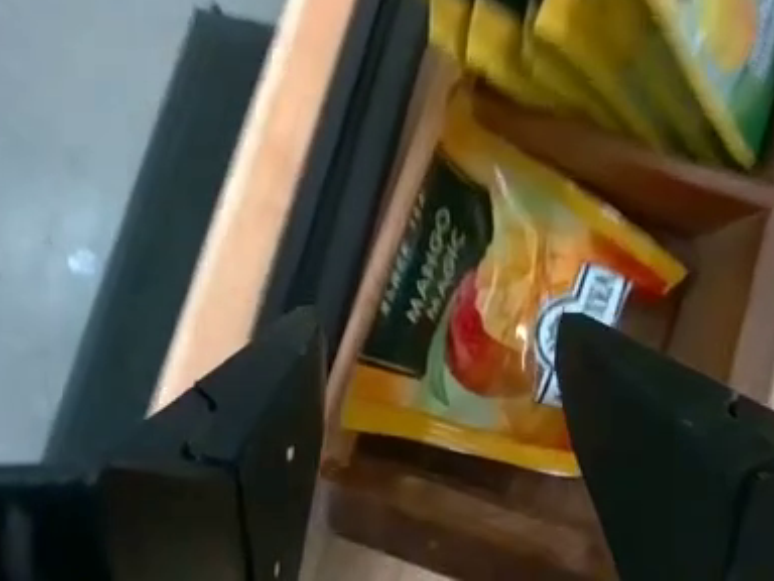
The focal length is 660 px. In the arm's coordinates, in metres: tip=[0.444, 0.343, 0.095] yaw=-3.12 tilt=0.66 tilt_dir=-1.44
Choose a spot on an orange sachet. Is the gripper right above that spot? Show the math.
Orange sachet: pixel (496, 309)
Going straight down, the gripper lands at: (451, 358)
Gap right in the picture ~ 0.010 m
Gap up in the picture ~ 0.011 m
Picture right, in the arm's axes = (cos(yaw), sin(yaw)) = (cos(-3.12), sin(-3.12)) = (-1.000, -0.022)
Picture up, in the arm's axes = (-sin(yaw), cos(yaw)) = (0.022, -1.000)
Move = gap right * picture right + gap up * picture up = 0.010 * (-1.000, -0.022) + 0.011 * (0.022, -1.000) = (-0.010, -0.011) m
Target = tip + move = (0.444, 0.343) + (-0.010, -0.011) = (0.434, 0.332) m
Length of the move = sqrt((-0.010)**2 + (-0.011)**2) = 0.015 m
Lined up (within 0.02 m)? 0.015 < 0.02, so yes
